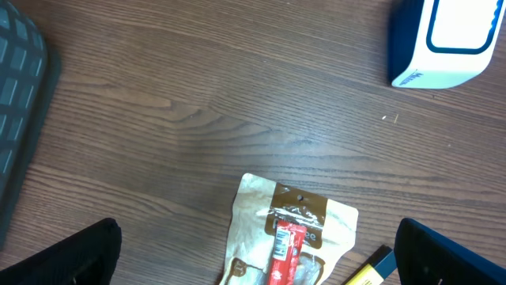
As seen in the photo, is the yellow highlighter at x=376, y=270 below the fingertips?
yes
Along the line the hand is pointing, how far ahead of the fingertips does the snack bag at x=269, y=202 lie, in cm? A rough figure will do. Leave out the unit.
18
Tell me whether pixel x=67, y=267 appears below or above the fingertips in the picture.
below
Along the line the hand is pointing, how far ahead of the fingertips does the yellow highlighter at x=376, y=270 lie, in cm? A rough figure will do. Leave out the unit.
14
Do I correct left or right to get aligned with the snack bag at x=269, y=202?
right
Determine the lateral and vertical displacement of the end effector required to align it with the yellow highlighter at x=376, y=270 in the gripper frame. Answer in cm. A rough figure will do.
right 15; down 21
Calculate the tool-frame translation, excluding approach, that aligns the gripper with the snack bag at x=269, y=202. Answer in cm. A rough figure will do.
right 2; down 13
